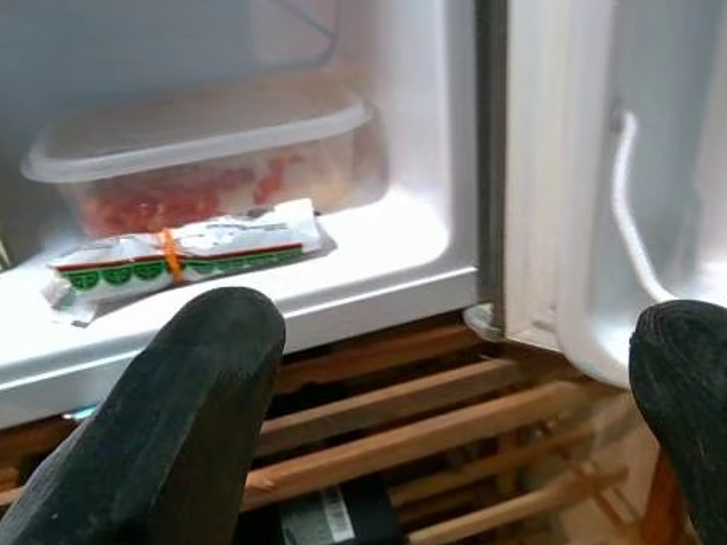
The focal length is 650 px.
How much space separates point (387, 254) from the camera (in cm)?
33.6

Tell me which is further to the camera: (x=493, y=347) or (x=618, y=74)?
(x=493, y=347)

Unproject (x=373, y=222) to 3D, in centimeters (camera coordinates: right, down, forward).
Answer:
(0.6, -2.8, 36.2)

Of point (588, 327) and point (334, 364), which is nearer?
point (588, 327)

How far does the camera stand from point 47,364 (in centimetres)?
29.8

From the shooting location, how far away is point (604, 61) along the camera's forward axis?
179 millimetres

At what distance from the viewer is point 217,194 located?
0.370 m

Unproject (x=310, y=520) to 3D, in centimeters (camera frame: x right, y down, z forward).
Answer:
(-3.4, 16.0, 42.0)

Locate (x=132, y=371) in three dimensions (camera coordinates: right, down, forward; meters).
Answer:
(-0.026, 0.011, 0.074)

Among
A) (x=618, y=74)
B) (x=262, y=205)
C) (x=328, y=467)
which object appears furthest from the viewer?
(x=262, y=205)

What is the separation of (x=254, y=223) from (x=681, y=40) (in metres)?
0.221

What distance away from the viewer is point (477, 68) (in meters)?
0.276

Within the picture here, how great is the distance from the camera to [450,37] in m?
0.274

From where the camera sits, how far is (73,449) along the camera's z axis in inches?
2.54

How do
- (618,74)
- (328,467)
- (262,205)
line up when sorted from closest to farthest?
(618,74) → (328,467) → (262,205)

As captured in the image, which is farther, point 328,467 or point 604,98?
point 328,467

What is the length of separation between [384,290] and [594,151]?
0.161 meters

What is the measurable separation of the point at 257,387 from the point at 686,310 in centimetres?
6.0

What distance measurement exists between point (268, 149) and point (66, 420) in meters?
0.174

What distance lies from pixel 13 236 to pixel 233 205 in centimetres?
13.3

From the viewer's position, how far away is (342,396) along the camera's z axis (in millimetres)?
348

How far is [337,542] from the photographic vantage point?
1.349ft

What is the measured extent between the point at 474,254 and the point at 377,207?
0.228ft
